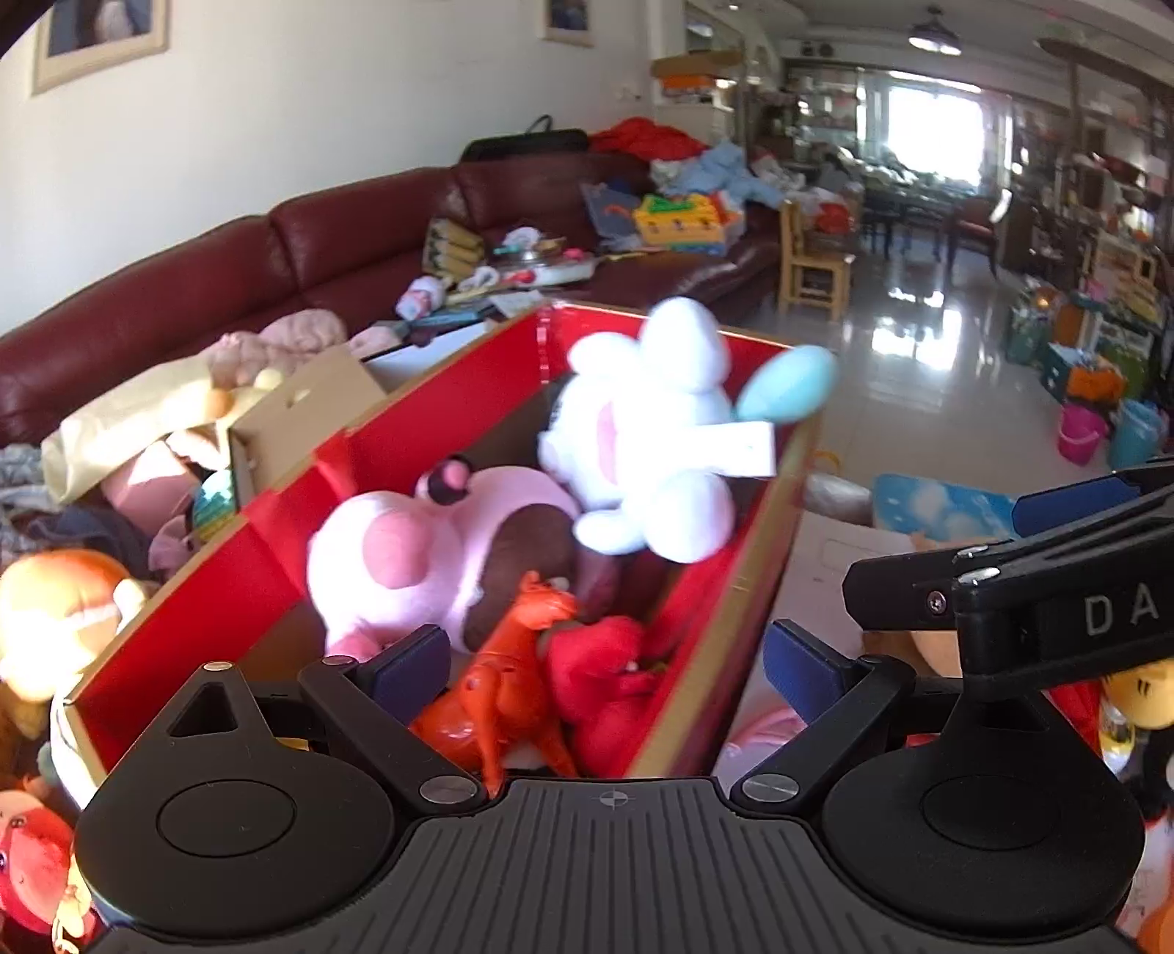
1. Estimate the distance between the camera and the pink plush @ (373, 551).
about 25.6 centimetres
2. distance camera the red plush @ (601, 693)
about 29.4 centimetres
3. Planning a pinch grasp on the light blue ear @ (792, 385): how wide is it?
about 4.1 centimetres
